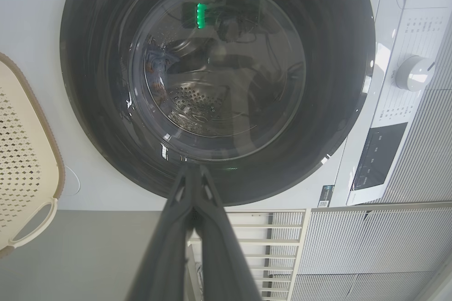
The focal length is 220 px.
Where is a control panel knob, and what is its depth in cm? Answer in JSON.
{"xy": [414, 76], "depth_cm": 36.2}
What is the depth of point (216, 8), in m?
0.34
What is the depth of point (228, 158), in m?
0.45
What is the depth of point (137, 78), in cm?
40.4
